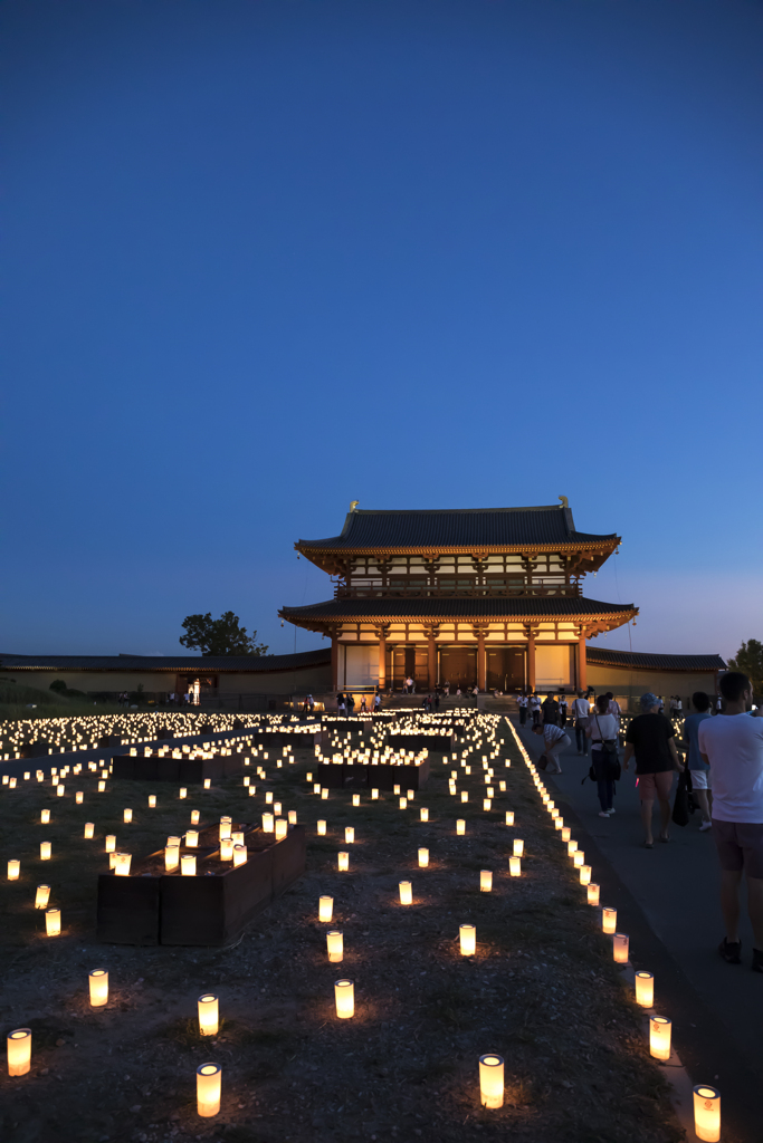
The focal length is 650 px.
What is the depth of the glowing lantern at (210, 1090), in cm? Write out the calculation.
Edges: (208, 1063), (208, 1116)
Physical size: about 20.5 cm
Apparent size = 1116 - 1063 = 53 px
Depth = focal length * physical size / apparent size = 650 * 20.5 / 53 = 251.4 cm
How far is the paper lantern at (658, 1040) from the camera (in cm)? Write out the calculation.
Edges: (660, 1015), (660, 1060)
Physical size: about 20.0 cm
Apparent size = 1060 - 1015 = 45 px
Depth = focal length * physical size / apparent size = 650 * 20.0 / 45 = 288.9 cm
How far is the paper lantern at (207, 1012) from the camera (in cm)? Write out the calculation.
Edges: (207, 994), (208, 1035)
Physical size: about 19.5 cm
Apparent size = sqrt((208 - 207)^2 + (1035 - 994)^2) = 41 px
Depth = focal length * physical size / apparent size = 650 * 19.5 / 41 = 309.1 cm
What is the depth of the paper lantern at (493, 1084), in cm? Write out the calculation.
Edges: (491, 1054), (492, 1108)
Physical size: about 21.1 cm
Apparent size = sqrt((492 - 491)^2 + (1108 - 1054)^2) = 54 px
Depth = focal length * physical size / apparent size = 650 * 21.1 / 54 = 254.0 cm
